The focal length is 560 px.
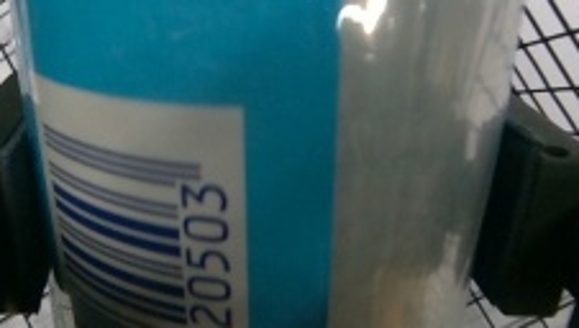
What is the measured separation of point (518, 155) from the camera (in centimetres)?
8.6

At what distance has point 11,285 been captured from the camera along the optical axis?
0.079m

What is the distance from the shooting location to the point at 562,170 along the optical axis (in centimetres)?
8.2

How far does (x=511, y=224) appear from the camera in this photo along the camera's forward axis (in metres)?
0.086

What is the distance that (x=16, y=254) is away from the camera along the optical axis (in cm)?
7.7

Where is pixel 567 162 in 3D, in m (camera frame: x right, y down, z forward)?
(0.037, 0.000, 0.081)

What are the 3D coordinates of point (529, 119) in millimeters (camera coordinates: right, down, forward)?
(36, -7, 90)

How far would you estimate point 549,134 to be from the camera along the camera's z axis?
0.281 feet

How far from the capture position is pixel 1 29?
0.174 meters

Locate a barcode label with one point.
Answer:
(144, 226)

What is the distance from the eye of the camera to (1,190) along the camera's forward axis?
0.072 meters
